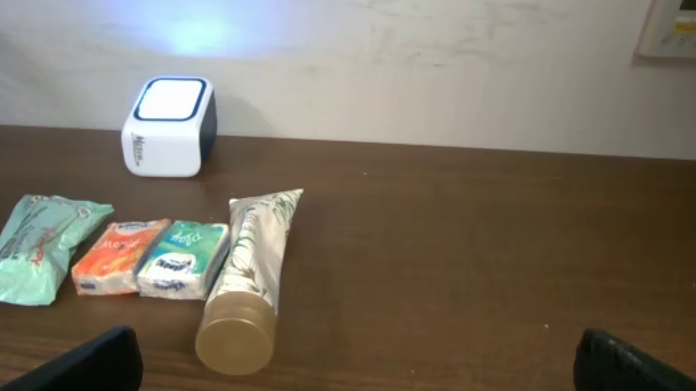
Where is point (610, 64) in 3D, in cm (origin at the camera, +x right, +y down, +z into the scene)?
(34.2, -17.1, 55.4)

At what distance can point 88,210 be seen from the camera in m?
0.394

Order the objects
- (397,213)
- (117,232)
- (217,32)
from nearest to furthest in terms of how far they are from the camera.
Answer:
(117,232) → (397,213) → (217,32)

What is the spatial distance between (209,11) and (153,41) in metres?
0.091

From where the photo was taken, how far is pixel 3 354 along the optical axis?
11.58 inches

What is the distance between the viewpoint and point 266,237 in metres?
0.353

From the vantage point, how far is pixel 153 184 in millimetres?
506

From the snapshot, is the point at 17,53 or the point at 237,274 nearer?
the point at 237,274

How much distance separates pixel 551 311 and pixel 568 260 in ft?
0.268

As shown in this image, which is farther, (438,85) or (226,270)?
(438,85)

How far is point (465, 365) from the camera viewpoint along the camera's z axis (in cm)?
29.7

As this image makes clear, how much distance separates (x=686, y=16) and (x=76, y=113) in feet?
2.704

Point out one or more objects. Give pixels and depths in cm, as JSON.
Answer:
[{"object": "white scanner", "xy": [169, 127], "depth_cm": 49.9}]

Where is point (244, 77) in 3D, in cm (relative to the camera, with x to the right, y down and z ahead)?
(-14.3, -16.3, 59.7)

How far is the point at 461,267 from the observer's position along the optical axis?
390 mm

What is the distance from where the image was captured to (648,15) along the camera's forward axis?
51.9cm

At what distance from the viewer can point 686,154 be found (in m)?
0.609

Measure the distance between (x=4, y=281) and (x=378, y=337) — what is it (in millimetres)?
279
